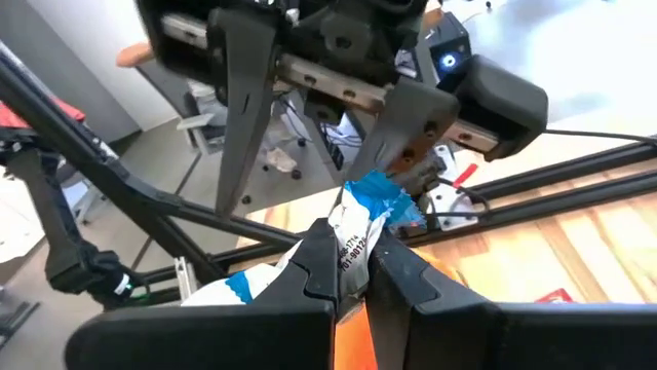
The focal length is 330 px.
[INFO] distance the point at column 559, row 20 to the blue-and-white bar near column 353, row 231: 325.9 centimetres.
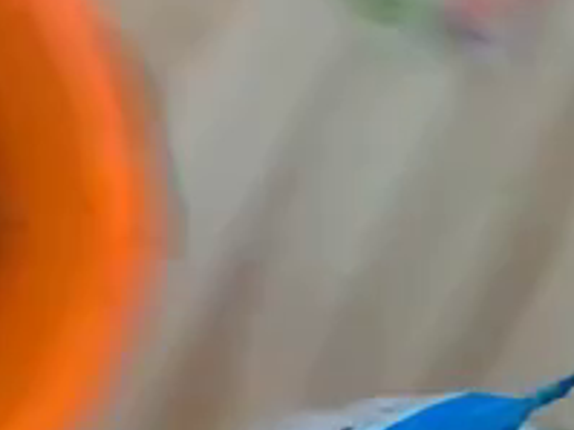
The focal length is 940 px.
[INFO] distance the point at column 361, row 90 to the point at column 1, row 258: 15.7 centimetres.
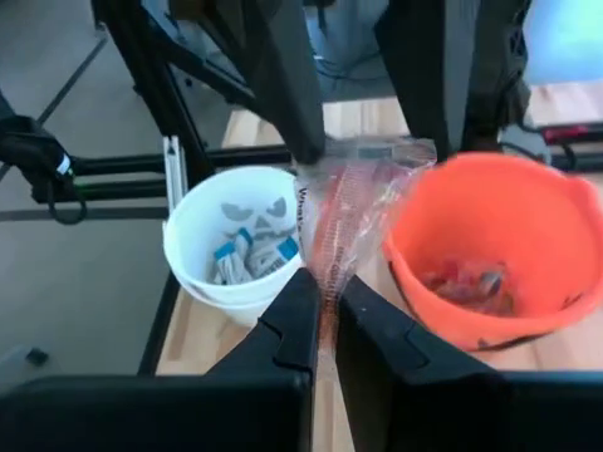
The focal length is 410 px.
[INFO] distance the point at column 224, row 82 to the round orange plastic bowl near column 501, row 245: 32.9 centimetres.
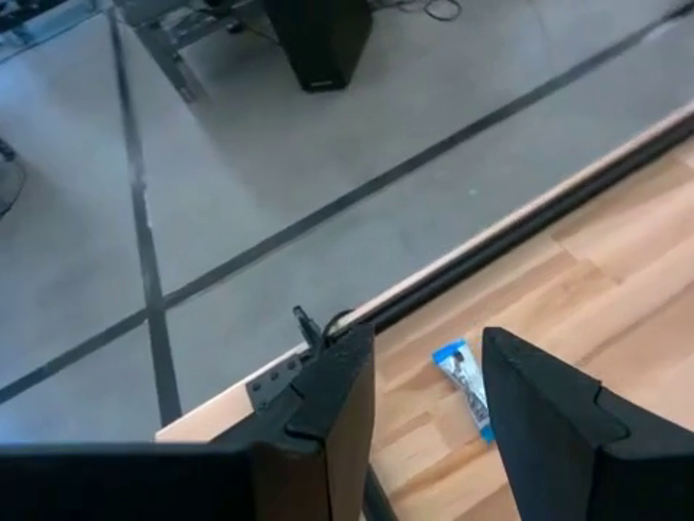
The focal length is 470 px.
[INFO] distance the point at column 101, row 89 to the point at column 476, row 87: 257.6 centimetres.
